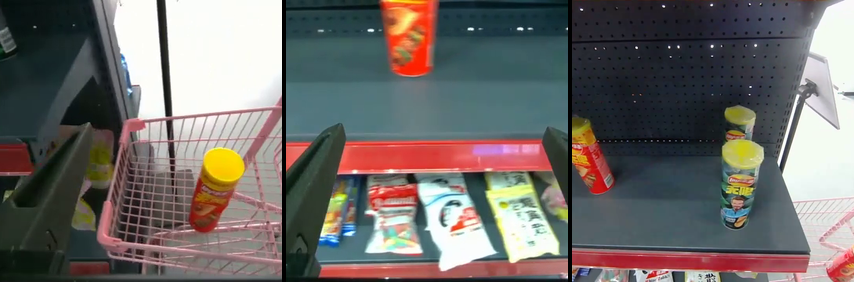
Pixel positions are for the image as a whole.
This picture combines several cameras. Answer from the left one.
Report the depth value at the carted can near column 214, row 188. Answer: 15.7 in
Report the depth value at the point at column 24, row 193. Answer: 3.5 in
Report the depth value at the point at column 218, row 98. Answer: 67.2 in
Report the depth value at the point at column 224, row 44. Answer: 82.9 in
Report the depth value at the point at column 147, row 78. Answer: 75.6 in
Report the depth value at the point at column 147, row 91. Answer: 72.2 in
